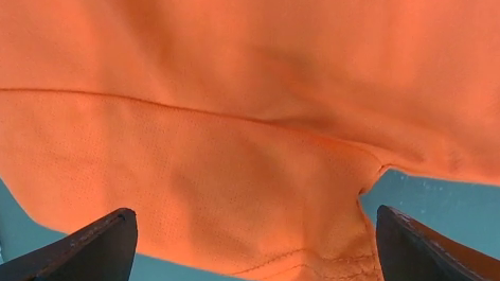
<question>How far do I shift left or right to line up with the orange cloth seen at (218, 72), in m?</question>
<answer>0.015 m to the left or so.</answer>
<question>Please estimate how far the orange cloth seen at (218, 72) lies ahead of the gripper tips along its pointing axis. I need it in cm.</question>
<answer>Close to 5.7 cm.</answer>
